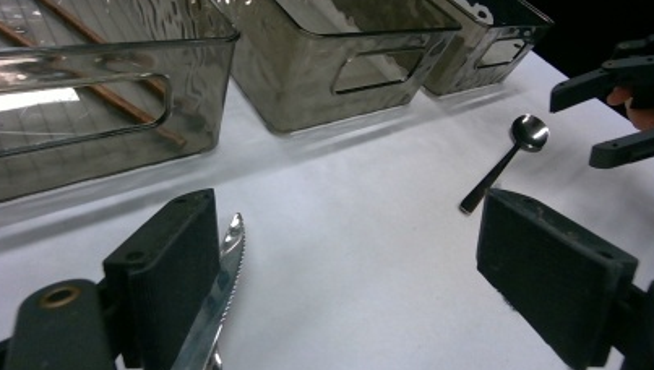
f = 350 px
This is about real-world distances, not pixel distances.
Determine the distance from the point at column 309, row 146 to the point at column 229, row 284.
Approximately 11.6 cm.
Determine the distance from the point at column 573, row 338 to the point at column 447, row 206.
Approximately 18.7 cm.
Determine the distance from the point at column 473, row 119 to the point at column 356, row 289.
Approximately 23.7 cm.
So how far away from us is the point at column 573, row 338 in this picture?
7.1 cm, roughly.
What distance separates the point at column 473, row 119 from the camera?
It's about 34.7 cm away.
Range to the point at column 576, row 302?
I'd estimate 7.0 cm.
